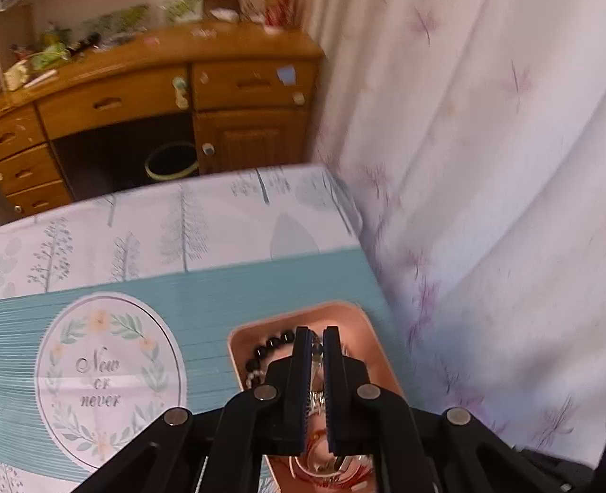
Measured from the camera, the point at 214,109 is 72.9 cm away.
The range from the camera to the point at 409,211 is 44.4 cm.
In camera coordinates, the point at 192,20 has a depth of 85.4 cm.
Of the point at 90,167 and the point at 406,226, nearest the camera position is the point at 406,226.
The distance from the camera to the point at 336,56 comes out to 61.8 cm.
Measured in 3D, the distance from the point at 409,211 to the point at 192,20 is 114.0 cm.
The distance from the camera to the point at 197,442 is 6.1 cm.
The real-world distance between the point at 90,167 and the point at 197,442 is approximately 100.7 cm.
